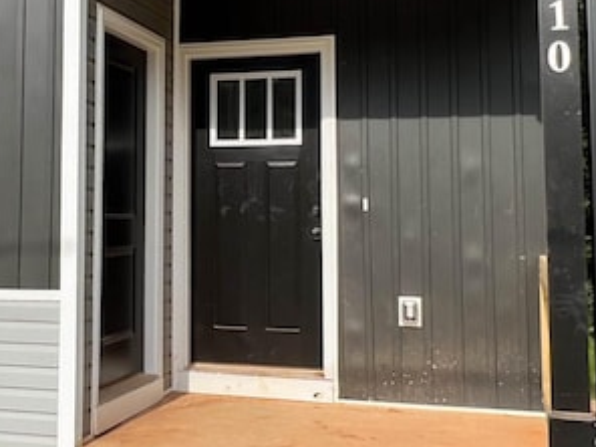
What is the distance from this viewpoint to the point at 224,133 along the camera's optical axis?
207 inches

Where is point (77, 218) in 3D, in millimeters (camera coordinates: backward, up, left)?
(-3949, 20, 972)

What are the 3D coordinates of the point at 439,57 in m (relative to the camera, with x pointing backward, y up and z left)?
(-4.90, 0.89, -0.75)

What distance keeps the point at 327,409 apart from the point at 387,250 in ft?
2.90

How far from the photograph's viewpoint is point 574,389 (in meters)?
3.44

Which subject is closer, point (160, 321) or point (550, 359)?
point (550, 359)

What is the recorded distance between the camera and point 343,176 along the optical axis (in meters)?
5.03

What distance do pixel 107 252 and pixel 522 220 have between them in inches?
82.9

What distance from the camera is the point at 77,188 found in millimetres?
3951

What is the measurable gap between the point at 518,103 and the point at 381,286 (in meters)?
1.19

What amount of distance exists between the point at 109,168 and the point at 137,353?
1054mm

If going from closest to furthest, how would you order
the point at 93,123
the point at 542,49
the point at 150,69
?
the point at 542,49 → the point at 93,123 → the point at 150,69

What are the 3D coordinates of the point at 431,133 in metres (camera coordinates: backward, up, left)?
(-4.91, 0.48, -0.70)

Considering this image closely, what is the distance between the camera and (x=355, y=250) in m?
5.03

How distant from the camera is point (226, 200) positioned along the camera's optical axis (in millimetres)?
5253

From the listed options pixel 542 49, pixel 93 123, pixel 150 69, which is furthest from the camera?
pixel 150 69

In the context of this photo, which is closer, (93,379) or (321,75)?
(93,379)

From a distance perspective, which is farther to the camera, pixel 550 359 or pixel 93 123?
pixel 93 123

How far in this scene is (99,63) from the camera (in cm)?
417

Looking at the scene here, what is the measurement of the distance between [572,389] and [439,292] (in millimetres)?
1512

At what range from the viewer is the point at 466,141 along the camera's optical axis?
488 cm

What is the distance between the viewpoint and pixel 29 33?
398cm

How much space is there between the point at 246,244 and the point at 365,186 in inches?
30.2
